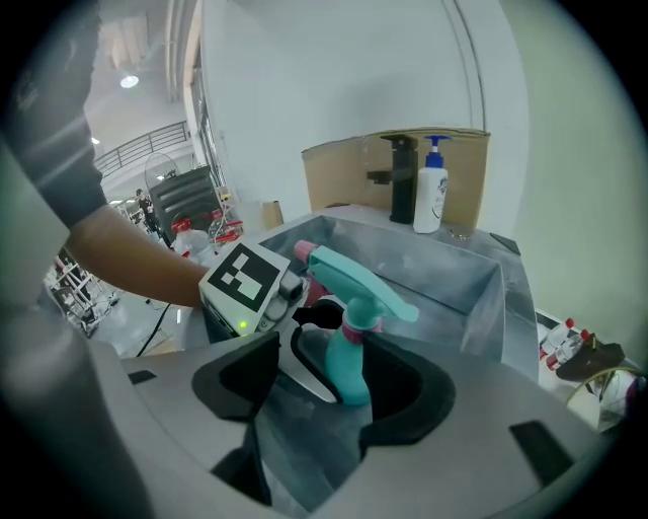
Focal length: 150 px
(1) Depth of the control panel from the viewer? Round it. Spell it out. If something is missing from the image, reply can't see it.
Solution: can't see it
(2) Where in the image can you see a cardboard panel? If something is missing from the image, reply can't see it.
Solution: (343, 172)
